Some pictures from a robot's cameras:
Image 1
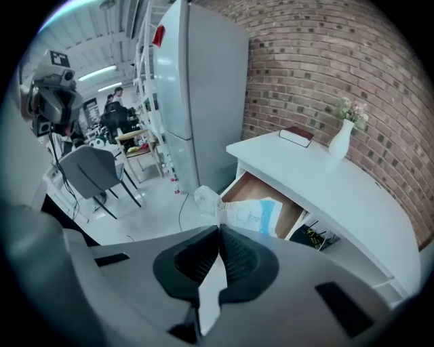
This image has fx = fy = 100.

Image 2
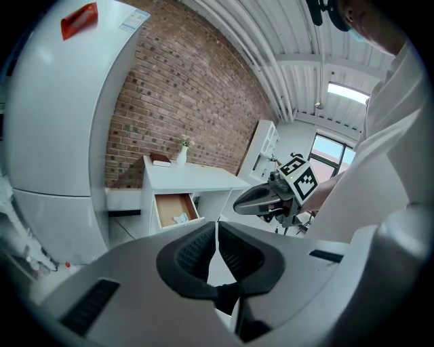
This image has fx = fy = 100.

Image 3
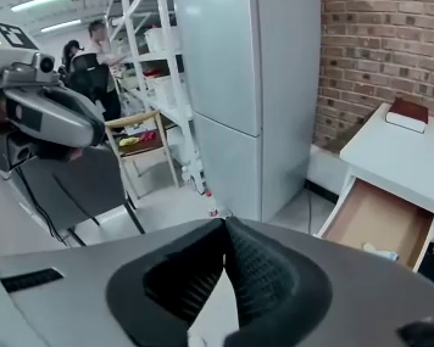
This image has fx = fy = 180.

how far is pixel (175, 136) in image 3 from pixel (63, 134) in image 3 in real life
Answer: Roughly 177 centimeters in a straight line.
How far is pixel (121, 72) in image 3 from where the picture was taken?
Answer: The depth is 268 centimeters.
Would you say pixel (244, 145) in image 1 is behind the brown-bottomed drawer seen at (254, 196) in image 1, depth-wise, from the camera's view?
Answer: No.
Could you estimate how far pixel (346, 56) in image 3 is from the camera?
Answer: Around 75 centimeters.
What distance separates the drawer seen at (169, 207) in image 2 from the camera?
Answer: 77 centimeters, roughly.
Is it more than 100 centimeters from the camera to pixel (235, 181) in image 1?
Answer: No.
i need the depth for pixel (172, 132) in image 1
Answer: 76 centimeters or so.
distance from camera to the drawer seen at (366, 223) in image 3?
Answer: The camera is 57 centimeters from the drawer seen at (366, 223) in image 3.
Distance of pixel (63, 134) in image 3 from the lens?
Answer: 14 centimeters from the camera.
